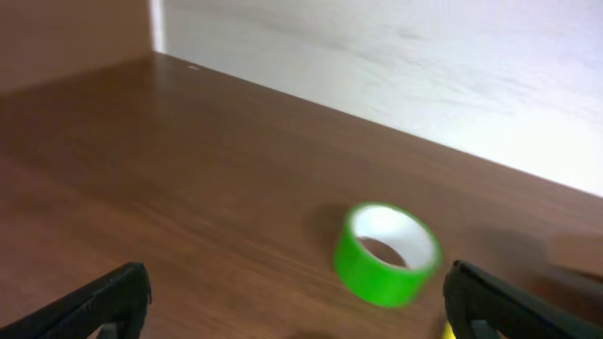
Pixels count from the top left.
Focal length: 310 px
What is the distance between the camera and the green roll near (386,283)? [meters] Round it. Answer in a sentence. The green roll near (386,283) sits 0.26 m from the camera.
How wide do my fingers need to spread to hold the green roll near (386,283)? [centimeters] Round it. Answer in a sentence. To grasp the green roll near (386,283), the gripper must open about 9 cm.
